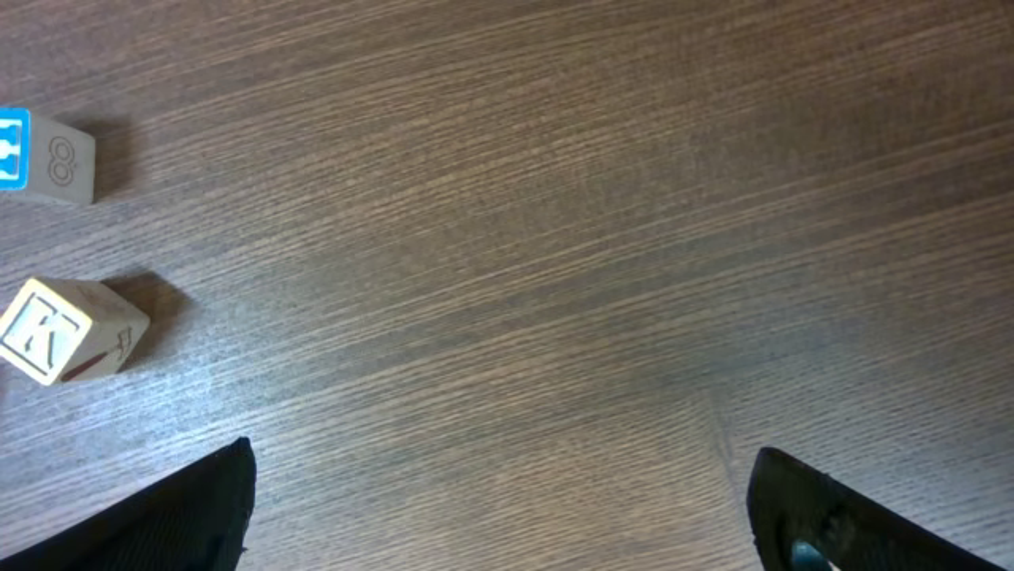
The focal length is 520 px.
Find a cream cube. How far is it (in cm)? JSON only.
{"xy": [72, 325], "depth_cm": 18.5}
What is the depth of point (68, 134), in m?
0.206
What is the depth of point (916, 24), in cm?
21.9
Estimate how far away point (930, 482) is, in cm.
20.5
